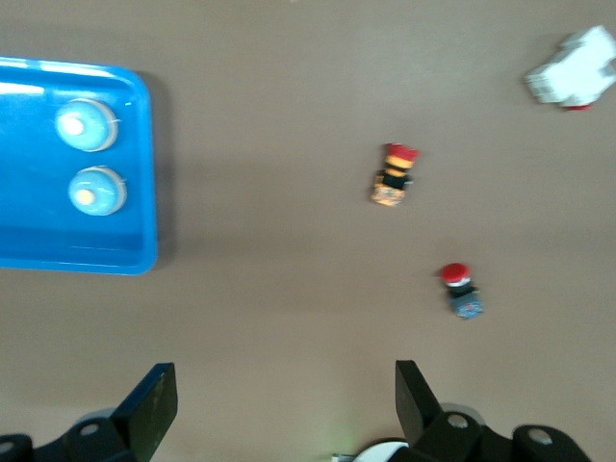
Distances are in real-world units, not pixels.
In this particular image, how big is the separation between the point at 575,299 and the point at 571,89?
0.313 meters

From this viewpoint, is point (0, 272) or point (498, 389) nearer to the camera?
point (0, 272)

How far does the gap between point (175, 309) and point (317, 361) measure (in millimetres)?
232

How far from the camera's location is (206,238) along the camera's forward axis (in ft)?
1.714

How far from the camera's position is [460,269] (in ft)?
1.718

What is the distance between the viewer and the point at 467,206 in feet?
1.690

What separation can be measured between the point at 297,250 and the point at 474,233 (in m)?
0.251

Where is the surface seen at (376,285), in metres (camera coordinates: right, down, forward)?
(0.098, 0.078, 0.549)

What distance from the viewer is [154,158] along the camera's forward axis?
48.8 centimetres

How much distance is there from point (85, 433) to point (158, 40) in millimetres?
464

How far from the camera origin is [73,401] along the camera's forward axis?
23.76 inches

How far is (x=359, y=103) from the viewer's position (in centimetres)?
47.1

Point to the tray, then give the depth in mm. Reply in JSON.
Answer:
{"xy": [136, 261], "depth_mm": 505}

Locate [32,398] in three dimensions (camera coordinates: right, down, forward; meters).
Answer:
(-0.452, 0.271, 0.601)

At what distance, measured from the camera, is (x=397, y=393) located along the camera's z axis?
143 millimetres

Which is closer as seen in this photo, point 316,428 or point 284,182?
point 284,182

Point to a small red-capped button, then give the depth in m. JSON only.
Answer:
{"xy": [462, 290], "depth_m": 0.528}

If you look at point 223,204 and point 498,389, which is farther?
point 498,389

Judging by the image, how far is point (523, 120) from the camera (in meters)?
0.482
